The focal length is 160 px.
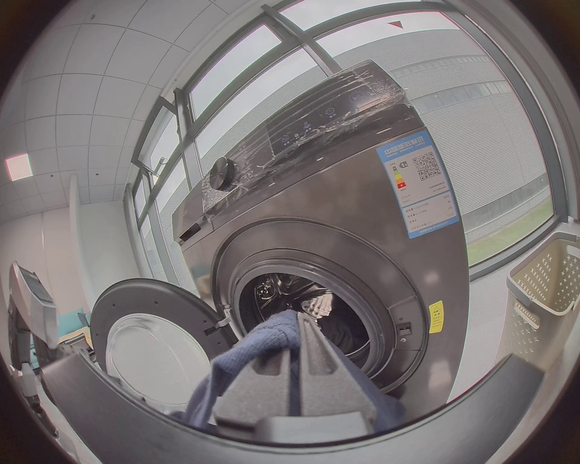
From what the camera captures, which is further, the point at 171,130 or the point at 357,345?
the point at 171,130

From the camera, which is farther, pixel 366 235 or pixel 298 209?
pixel 298 209

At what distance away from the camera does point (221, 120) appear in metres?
1.242

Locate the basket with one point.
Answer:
[544, 290]

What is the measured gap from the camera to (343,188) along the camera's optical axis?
0.178 m

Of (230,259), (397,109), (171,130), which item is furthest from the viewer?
(171,130)

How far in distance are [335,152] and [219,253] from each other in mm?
287

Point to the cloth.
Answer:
(266, 341)

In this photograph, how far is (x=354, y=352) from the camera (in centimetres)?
29.3

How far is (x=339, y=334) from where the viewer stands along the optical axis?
36.0 centimetres

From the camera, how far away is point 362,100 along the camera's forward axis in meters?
0.138

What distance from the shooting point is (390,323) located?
7.28 inches

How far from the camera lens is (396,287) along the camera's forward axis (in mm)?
174

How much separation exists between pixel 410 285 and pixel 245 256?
0.270m

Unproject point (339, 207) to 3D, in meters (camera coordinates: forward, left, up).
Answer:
(0.186, -0.059, 0.029)

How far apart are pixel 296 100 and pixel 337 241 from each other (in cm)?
20.6

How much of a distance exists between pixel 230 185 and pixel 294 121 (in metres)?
0.143

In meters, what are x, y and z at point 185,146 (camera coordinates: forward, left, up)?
(1.351, 1.120, 0.898)

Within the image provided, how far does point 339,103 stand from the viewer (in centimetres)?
15.2
